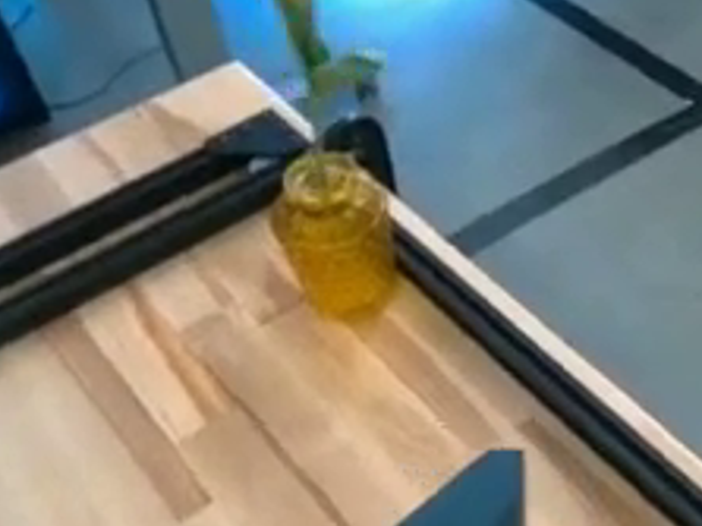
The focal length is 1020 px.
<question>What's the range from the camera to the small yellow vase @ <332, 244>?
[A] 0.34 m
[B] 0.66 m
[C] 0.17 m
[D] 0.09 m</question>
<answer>B</answer>
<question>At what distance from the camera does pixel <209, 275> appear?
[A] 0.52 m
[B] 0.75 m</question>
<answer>B</answer>
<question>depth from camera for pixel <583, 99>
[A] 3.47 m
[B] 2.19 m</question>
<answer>B</answer>
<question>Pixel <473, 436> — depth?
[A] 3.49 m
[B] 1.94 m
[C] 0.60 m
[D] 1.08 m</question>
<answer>C</answer>
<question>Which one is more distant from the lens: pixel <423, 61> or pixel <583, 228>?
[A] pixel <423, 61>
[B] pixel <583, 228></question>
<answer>A</answer>
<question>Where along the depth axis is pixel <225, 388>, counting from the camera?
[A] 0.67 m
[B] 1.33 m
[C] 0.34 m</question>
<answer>A</answer>
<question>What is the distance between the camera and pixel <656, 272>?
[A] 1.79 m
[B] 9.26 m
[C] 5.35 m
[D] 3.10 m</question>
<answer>A</answer>
